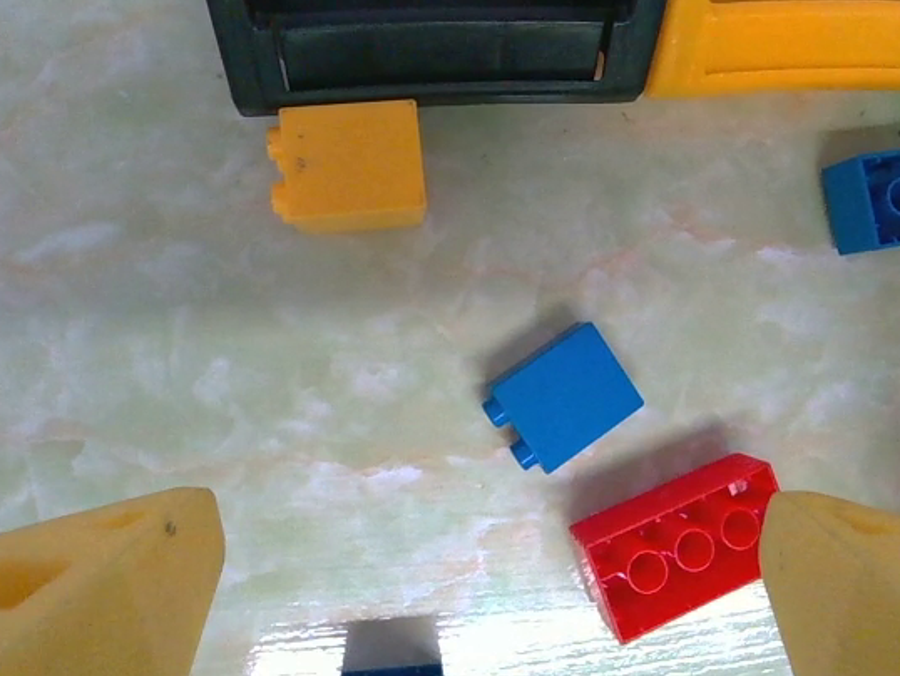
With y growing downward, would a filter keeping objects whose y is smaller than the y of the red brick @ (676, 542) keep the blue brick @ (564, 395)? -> Yes
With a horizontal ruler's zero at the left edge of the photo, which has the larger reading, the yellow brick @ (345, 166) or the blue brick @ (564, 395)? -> The blue brick
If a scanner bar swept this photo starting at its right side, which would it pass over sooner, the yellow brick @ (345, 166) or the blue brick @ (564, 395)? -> The blue brick
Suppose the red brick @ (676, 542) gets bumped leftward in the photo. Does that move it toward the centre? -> Yes
